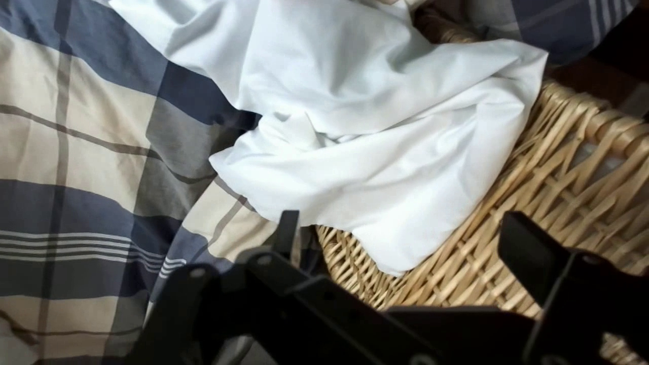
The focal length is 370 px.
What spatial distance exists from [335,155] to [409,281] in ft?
0.49

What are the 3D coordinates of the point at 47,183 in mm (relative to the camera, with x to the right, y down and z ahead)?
(-284, -1, 379)

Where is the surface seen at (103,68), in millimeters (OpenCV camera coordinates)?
(-189, -98, 315)

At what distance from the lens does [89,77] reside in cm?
31.8

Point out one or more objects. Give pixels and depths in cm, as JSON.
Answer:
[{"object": "cloth", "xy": [365, 137], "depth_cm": 28.1}]

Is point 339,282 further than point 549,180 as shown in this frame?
Yes

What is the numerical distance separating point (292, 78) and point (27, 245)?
1.200 ft

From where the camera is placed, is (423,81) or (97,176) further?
(97,176)

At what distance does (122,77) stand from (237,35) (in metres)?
0.12

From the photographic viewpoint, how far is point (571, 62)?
40.1 cm

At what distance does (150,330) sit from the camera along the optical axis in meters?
0.09

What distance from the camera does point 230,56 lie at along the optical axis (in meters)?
0.29

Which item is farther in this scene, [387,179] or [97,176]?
[97,176]

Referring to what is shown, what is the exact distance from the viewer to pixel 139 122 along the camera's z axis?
13.99 inches

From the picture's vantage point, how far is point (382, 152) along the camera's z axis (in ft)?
0.93

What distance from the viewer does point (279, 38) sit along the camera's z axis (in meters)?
0.25

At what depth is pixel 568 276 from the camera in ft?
0.33

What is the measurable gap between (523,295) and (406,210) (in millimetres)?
113
